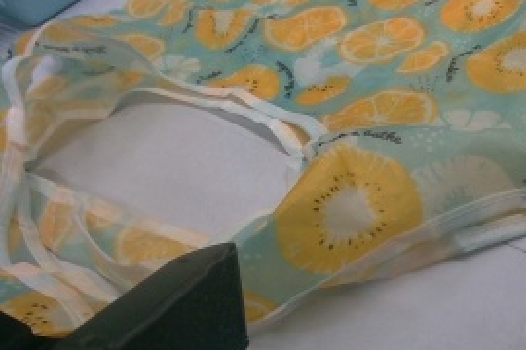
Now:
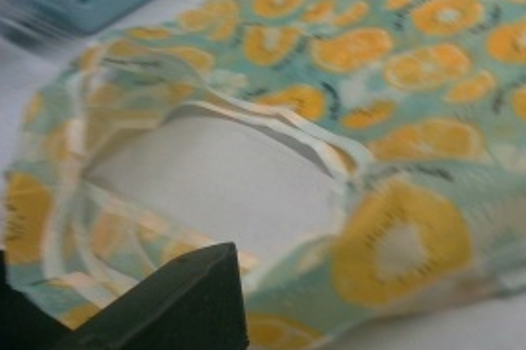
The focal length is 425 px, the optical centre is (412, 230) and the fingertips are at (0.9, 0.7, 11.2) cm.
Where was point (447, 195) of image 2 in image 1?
[394, 157]
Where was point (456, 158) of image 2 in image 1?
[408, 124]
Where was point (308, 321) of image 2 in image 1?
[260, 291]
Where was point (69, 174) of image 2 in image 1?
[10, 164]
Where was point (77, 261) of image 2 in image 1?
[23, 253]
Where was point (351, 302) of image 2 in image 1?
[302, 269]
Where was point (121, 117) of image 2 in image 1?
[68, 108]
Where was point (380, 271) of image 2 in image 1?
[330, 235]
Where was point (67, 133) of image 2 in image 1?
[6, 122]
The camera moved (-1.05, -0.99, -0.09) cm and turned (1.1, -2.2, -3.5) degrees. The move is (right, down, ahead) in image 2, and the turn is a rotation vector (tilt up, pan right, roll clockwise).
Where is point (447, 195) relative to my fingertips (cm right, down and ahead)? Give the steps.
Same point in image 1: (394, 157)
Lens distortion: small
With the camera's turn undone = (394, 157) rotated by (-1.1, 2.2, 3.5) degrees = (415, 165)
Disparity in x = 415 - 447 = -32 px
Pixels from centre = 415 - 412 = 3 px
Depth = (focal length × move right - pixels from centre × move ahead) / disparity = (425 × (-1.05) - 3 × (-0.09)) / (-32) = (-446.25 - (-0.27)) / (-32) = -445.98 / (-32) = 13.9 cm
Right of the camera = (x - centre x) × depth / focal length = (447 - 412) × 13.9 / 425 = 1.1 cm
Down from the camera = (y - centre y) × depth / focal length = (195 - 230) × 13.9 / 425 = -1.1 cm
From the fingertips = (right, down, depth) - fingertips = (1.1, -1.1, 13.9) - (0.9, 0.7, 11.2) = (0.2, -1.8, 2.7) cm
Between the fingers? no
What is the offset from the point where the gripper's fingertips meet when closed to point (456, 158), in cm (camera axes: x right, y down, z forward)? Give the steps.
Same point in image 1: (408, 124)
Lens distortion: small
With the camera's turn undone = (408, 124) rotated by (-1.1, 2.2, 3.5) degrees = (431, 133)
Disparity in x = 431 - 456 = -25 px
Pixels from centre = 431 - 412 = 19 px
Depth = (focal length × move right - pixels from centre × move ahead) / disparity = (425 × (-1.05) - 19 × (-0.09)) / (-25) = (-446.25 - (-1.71)) / (-25) = -444.54 / (-25) = 17.8 cm
Right of the camera = (x - centre x) × depth / focal length = (456 - 412) × 17.8 / 425 = 1.8 cm
Down from the camera = (y - centre y) × depth / focal length = (158 - 230) × 17.8 / 425 = -3.0 cm
From the fingertips = (right, down, depth) - fingertips = (1.8, -3.0, 17.8) - (0.9, 0.7, 11.2) = (0.9, -3.7, 6.6) cm
Between the fingers? no
